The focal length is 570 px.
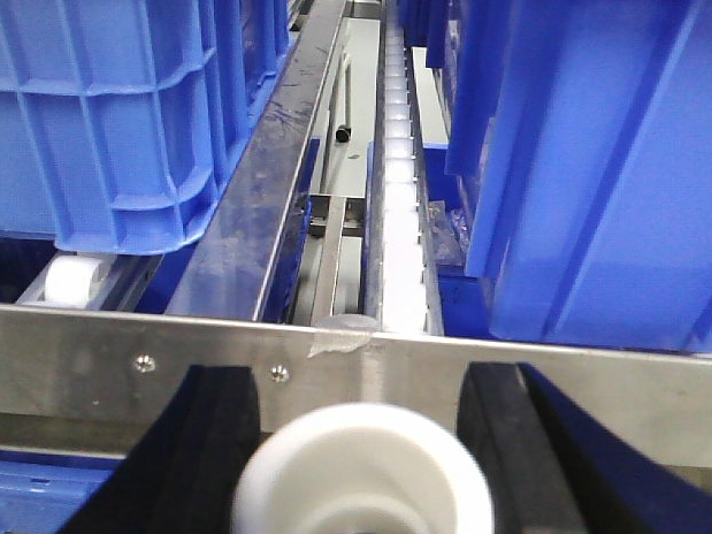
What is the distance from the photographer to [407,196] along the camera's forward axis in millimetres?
339

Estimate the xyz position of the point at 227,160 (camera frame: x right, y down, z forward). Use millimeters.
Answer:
(-76, -63, 337)

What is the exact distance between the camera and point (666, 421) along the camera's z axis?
0.836 ft

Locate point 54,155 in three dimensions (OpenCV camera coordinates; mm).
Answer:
(-136, -50, 260)

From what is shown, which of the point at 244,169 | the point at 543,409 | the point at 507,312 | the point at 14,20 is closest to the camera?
the point at 543,409

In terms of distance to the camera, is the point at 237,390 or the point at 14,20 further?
the point at 14,20

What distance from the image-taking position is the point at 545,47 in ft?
0.696

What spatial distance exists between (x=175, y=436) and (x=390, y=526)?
0.120ft

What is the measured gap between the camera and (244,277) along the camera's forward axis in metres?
0.273

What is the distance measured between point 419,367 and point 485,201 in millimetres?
86

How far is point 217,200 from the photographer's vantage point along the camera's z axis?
1.042 ft

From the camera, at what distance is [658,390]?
24.5cm

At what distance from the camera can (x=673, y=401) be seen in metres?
0.248

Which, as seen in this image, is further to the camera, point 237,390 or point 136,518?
point 237,390

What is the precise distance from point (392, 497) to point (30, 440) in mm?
234

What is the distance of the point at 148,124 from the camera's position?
9.85 inches

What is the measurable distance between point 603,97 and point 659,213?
0.055 meters

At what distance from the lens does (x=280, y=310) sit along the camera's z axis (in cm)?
29.1

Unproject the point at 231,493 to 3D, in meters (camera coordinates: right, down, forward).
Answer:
(-0.017, 0.031, 0.081)

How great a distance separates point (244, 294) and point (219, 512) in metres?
0.193

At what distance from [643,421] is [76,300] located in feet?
0.868

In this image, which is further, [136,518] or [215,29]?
[215,29]

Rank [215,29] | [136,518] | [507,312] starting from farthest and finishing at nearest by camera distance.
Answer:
[215,29], [507,312], [136,518]
